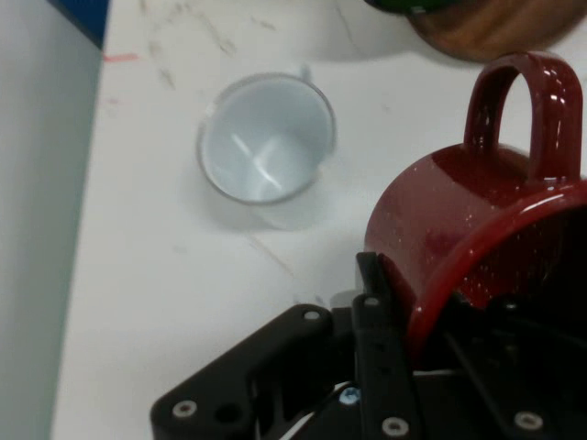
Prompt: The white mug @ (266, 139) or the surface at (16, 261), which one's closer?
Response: the white mug @ (266, 139)

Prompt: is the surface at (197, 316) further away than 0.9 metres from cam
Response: no

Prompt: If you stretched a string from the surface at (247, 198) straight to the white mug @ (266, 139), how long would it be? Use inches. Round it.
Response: about 2 inches

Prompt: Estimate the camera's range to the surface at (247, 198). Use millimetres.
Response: about 402 millimetres

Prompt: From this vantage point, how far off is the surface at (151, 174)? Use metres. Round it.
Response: about 0.45 metres

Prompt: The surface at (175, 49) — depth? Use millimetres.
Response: about 477 millimetres

